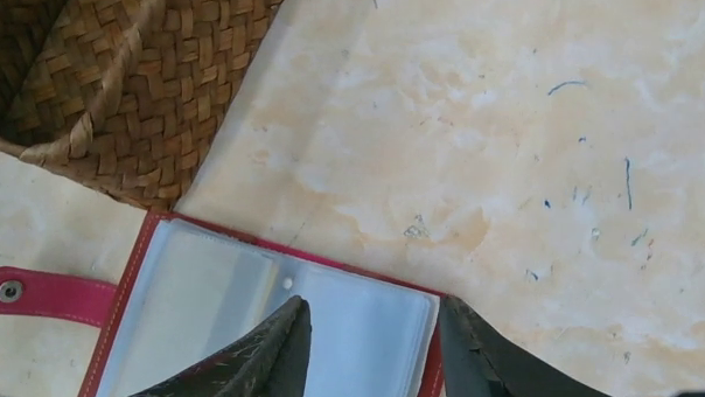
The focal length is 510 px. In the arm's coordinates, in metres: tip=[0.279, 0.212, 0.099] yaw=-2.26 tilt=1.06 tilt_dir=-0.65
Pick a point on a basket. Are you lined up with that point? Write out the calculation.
Basket: pixel (85, 48)
Going straight down, the gripper lands at: (390, 315)
Offset right in the picture ~ -0.159 m
Offset up in the picture ~ 0.136 m
Picture right, in the arm's axes = (cos(yaw), sin(yaw)) = (cos(-2.26), sin(-2.26)) = (-0.636, -0.772)
Picture up, in the arm's axes = (-sin(yaw), cos(yaw)) = (0.772, -0.636)
Move = offset right * picture right + offset up * picture up = -0.159 * (-0.636, -0.772) + 0.136 * (0.772, -0.636) = (0.206, 0.036) m
Goal = tip + move = (0.279, 0.212) + (0.206, 0.036) = (0.485, 0.248) m
Length of the move = sqrt(0.206**2 + 0.036**2) = 0.209 m
Lined up (within 0.02 m)? 0.209 >= 0.02, so no
